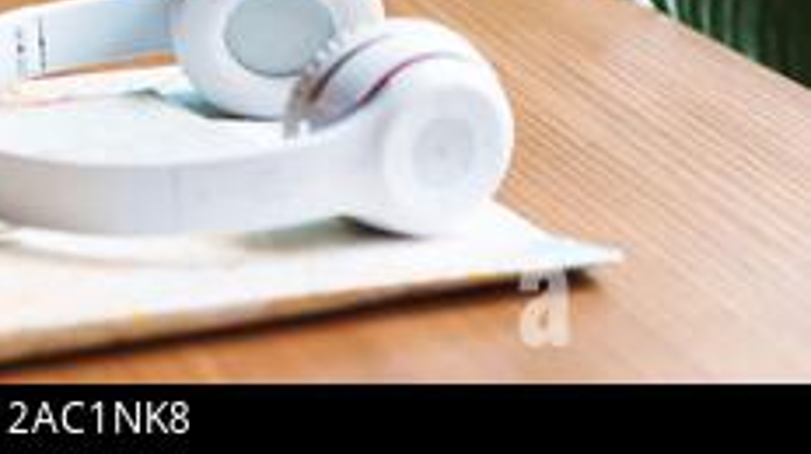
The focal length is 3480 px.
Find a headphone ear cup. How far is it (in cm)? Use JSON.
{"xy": [414, 123], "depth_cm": 105.1}
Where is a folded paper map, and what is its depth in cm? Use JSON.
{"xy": [12, 281], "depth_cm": 104.7}
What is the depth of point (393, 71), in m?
1.050
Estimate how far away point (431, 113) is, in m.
1.052
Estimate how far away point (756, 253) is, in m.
1.095
